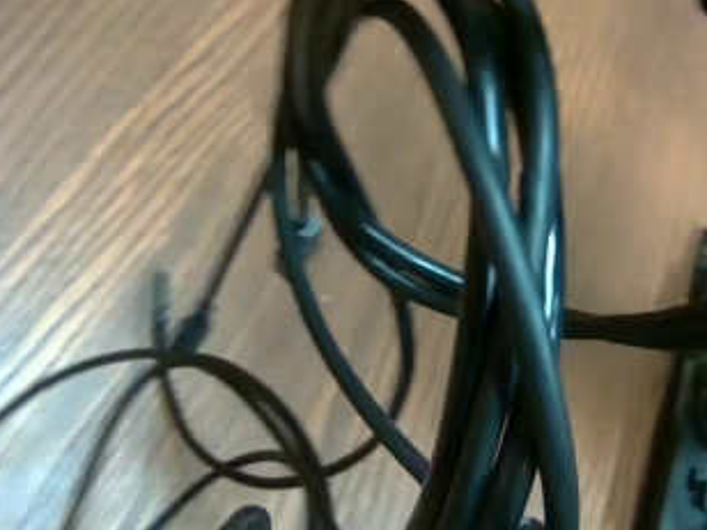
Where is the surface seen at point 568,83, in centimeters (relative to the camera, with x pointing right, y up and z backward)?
(15.9, 13.4, -54.5)

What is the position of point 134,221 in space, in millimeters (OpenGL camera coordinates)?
(-109, 22, -382)

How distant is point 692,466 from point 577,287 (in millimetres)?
128

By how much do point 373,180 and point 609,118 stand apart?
0.215 metres

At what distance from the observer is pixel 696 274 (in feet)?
1.720

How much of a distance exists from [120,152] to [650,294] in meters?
0.350

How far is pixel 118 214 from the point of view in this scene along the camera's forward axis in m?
0.380

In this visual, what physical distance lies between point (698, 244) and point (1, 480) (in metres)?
0.472

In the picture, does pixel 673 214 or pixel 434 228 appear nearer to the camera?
pixel 434 228

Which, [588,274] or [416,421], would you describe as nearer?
[416,421]

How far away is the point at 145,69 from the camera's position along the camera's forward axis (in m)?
0.416

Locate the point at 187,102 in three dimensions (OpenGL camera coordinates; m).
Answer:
(-0.091, 0.089, -0.418)

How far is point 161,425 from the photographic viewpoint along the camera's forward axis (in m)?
0.350

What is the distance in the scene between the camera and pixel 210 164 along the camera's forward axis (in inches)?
16.10

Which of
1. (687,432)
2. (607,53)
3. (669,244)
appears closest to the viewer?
(687,432)

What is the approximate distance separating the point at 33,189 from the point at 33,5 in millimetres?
107

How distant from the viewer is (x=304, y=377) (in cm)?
38.5

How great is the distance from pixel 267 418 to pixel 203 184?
0.129m

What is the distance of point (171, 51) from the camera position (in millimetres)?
426

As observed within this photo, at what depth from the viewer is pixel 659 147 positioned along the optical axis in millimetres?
560

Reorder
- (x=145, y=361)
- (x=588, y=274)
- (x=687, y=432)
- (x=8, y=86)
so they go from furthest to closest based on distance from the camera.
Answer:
1. (x=588, y=274)
2. (x=687, y=432)
3. (x=8, y=86)
4. (x=145, y=361)

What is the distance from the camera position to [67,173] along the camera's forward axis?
1.238ft
